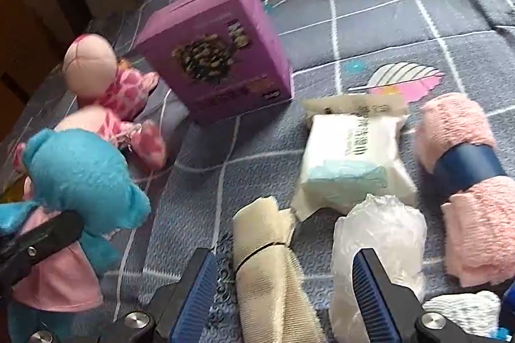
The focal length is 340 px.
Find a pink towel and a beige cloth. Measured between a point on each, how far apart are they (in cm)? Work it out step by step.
Pink towel: pixel (490, 231), depth: about 14.2 cm
Beige cloth: pixel (277, 315), depth: about 17.4 cm
Difference across the image: about 11.7 cm
Depth difference = 17.4 - 14.2 = 3.2 cm
Distance = sqrt(difference across the image^2 + depth difference^2) = sqrt(11.7^2 + 3.2^2) = 12.1 cm
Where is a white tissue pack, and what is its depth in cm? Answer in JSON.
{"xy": [380, 224], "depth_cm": 16.4}
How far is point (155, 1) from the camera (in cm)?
64.7
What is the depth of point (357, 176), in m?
0.21
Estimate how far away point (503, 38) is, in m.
0.25
